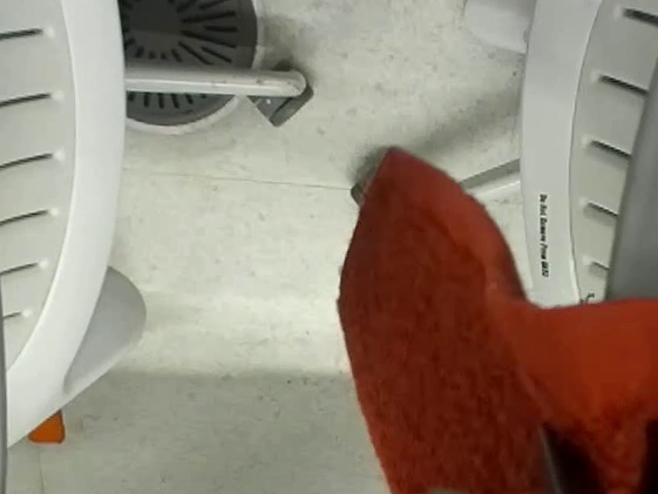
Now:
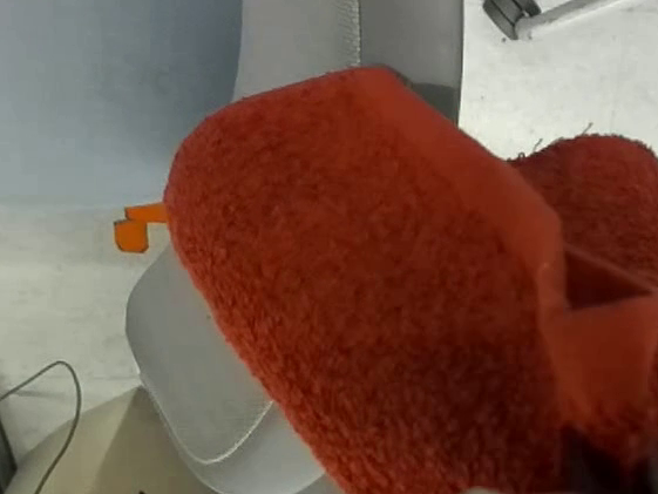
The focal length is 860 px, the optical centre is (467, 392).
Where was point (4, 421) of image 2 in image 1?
out of view
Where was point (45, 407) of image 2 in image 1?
out of view
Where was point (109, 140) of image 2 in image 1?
out of view
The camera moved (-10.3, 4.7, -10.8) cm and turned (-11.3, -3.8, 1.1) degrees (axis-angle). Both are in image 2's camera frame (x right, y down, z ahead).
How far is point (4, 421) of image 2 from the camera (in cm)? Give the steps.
Same point in image 1: out of view, so can't triangulate
Depth by eye ≈ 146.8 cm
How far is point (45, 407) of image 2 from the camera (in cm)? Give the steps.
Same point in image 1: out of view, so can't triangulate
Depth by eye ≈ 146.0 cm
